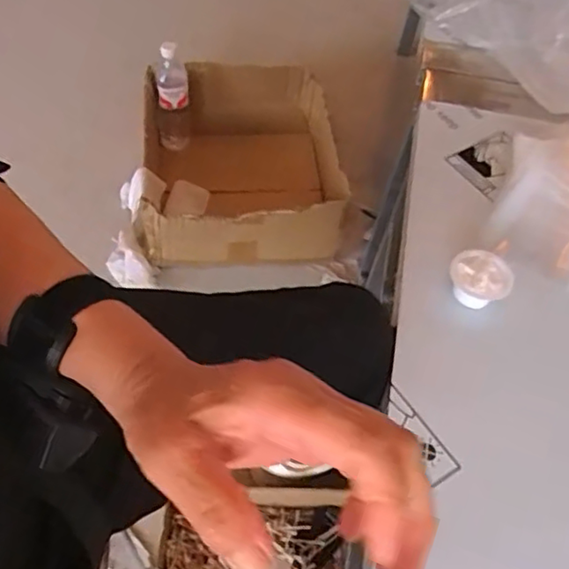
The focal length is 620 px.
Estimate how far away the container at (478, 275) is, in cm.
56.9
